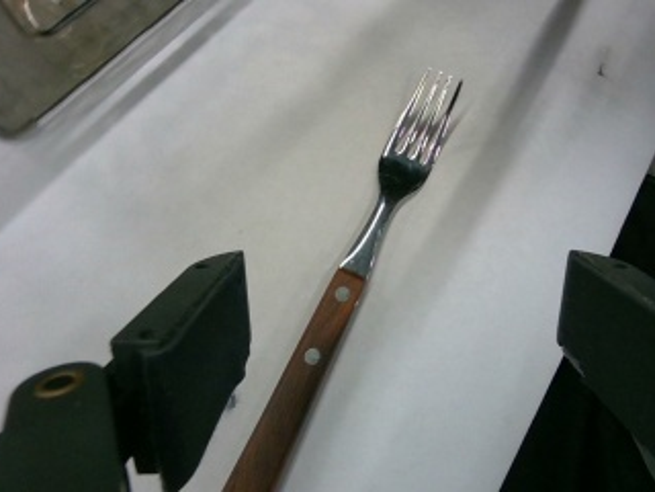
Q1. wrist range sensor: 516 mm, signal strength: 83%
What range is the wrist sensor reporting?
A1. 516 mm

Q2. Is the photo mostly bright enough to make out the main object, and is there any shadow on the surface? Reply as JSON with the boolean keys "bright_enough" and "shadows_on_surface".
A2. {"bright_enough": true, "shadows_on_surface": true}

Q3. Please estimate how far the fork at pixel (363, 267) lies from the point at (303, 134). In millimeters, please. Roughly is fine. Answer in a sentence.
A3. I'd say 72 mm.

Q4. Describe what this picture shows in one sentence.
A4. A metal fork with a riveted brown wooden handle lies on a white surface between two dark gripper fingers, with part of a metallic object in the top left corner.

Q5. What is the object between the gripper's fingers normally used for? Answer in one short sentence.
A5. It is normally used for picking up and eating food.

Q6. Say the depth of the fork at pixel (363, 267). In millimeters, please. Roughly is fine. Answer in a sentence.
A6. I'd say 187 mm.

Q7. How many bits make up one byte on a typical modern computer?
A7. Eight bits

